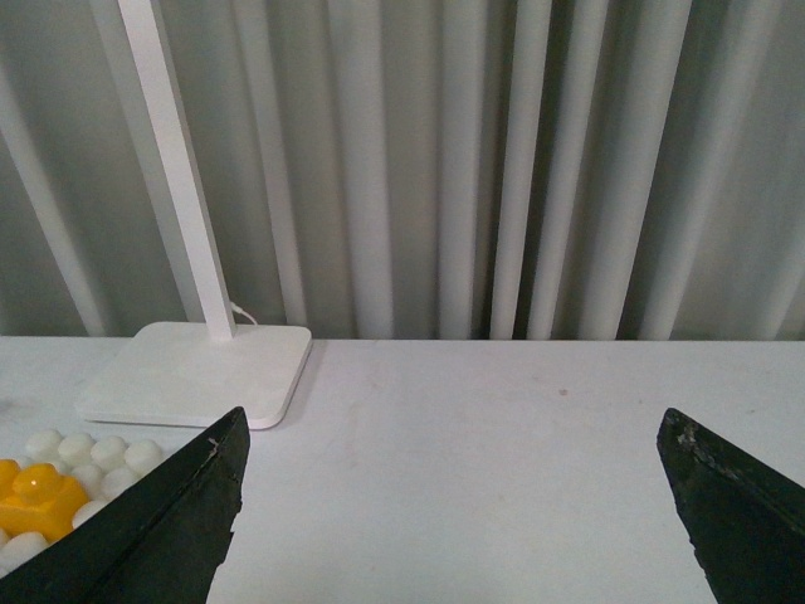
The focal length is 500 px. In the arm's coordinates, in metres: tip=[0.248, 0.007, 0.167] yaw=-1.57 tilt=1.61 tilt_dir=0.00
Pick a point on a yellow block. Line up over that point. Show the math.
Yellow block: at (40, 500)
Spot straight below the gripper: below the image
Offset right in the image ≈ -0.266 m
Offset up in the image ≈ 0.163 m
Image right, in the arm's axes = (cos(yaw), sin(yaw)) = (cos(-1.57), sin(-1.57)) = (0.001, -1.000)
Image up, in the arm's axes = (-sin(yaw), cos(yaw)) = (1.000, 0.001)
Move = offset right × image right + offset up × image up = -0.266 × (0.001, -1.000) + 0.163 × (1.000, 0.001) = (0.163, 0.266) m
Target = tip + move = (0.248, 0.007) + (0.163, 0.266) = (0.411, 0.273) m
Distance to move = √(0.163² + 0.266²) = 0.312 m
Lined up before moving (within 0.02 m)? 0.312 ≥ 0.02, so no
